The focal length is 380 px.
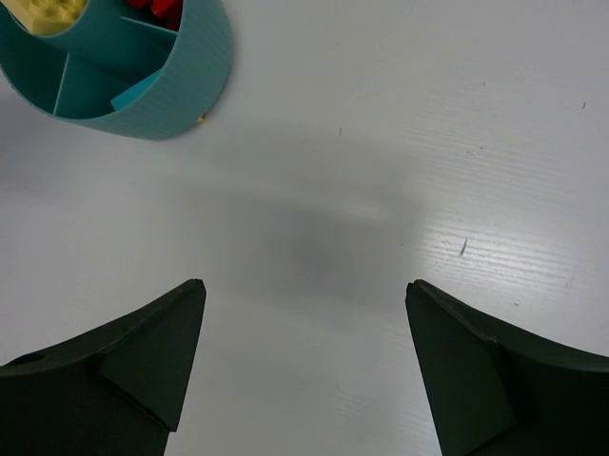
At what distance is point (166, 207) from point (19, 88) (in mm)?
132

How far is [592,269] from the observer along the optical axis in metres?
0.270

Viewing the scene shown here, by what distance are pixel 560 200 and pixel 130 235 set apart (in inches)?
14.09

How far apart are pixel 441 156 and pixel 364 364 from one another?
0.177 metres

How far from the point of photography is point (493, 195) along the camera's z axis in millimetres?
281

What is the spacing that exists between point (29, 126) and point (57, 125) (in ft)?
0.105

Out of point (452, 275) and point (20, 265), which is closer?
point (452, 275)

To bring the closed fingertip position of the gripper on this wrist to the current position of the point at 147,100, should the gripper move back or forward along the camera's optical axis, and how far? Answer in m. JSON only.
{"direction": "forward", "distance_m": 0.091}

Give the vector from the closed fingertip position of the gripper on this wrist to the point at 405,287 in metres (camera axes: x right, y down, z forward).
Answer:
(0.078, 0.022, 0.148)

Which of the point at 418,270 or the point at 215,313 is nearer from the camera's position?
the point at 418,270

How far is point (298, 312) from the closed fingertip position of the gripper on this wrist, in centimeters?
17.2

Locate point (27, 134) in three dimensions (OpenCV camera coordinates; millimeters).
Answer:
(-278, -96, 362)

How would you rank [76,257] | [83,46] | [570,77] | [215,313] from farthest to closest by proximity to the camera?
1. [76,257]
2. [215,313]
3. [570,77]
4. [83,46]

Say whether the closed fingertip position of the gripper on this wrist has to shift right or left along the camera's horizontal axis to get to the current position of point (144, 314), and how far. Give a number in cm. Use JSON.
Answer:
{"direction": "left", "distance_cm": 4.4}

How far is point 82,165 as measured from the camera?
0.351 m

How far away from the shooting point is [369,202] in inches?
11.80

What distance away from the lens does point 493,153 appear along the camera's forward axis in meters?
0.280

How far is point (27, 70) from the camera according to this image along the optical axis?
27.2cm

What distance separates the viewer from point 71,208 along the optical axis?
35.5 centimetres

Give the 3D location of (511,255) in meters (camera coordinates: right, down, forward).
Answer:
(0.151, 0.017, 0.280)

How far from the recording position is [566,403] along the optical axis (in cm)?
5.9

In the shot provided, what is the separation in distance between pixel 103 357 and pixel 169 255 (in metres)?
0.275

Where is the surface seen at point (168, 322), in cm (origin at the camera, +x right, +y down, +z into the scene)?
(-4.2, 2.7, 11.0)

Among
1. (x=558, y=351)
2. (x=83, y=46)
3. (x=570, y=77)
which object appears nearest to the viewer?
(x=558, y=351)

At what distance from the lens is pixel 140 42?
0.842 ft

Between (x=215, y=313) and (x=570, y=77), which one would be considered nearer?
(x=570, y=77)

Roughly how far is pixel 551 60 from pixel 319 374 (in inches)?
11.86
